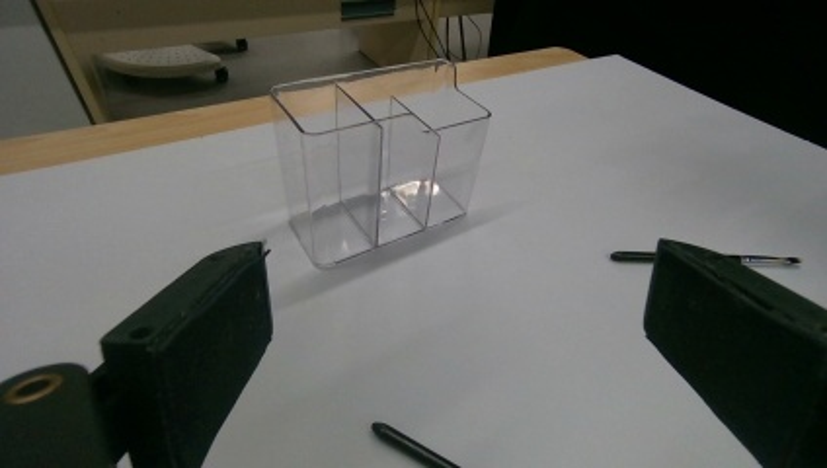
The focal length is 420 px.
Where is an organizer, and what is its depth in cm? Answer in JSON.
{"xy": [383, 129], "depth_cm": 23.1}
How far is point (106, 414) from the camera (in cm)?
5.8
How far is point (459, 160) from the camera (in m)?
0.285
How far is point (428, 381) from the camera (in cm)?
22.8
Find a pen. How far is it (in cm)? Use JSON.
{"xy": [387, 433], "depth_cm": 20.1}
